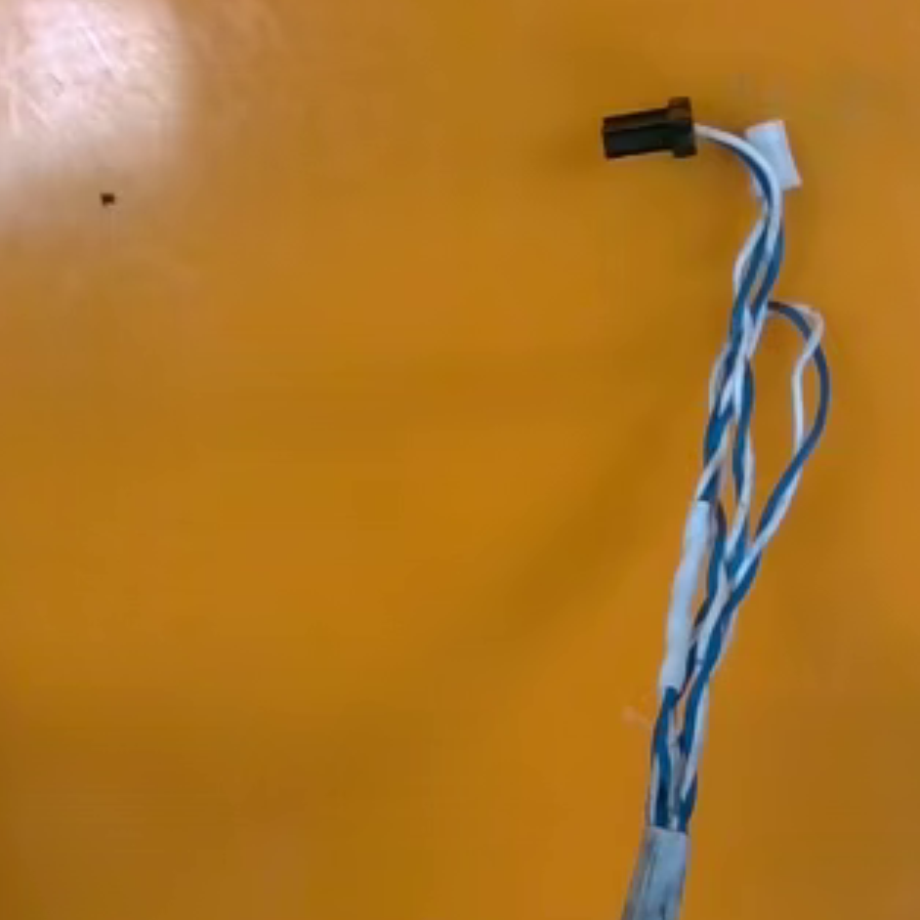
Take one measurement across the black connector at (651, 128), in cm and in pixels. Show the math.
Real size: about 1.1 cm
Edges: (601, 130), (692, 127)
Size in pixels = sqrt((692 - 601)^2 + (130 - 127)^2) = 91 px
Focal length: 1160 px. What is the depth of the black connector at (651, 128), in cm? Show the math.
Depth = focal length * real size / size in pixels = 1160 * 1.1 / 91 = 14.0 cm
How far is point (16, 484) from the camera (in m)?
0.161
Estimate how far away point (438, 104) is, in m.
0.142
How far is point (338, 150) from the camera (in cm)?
14.5
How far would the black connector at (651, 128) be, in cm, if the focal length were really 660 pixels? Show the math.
Depth = focal length * real size / size in pixels = 660 * 1.1 / 91 = 8.0 cm
